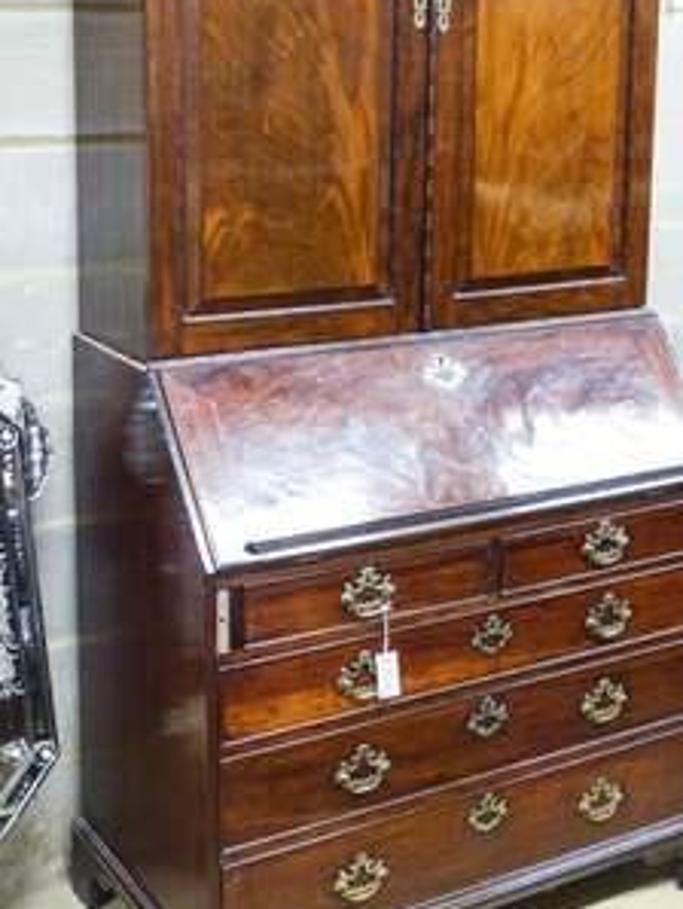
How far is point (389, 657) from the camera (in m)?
2.285
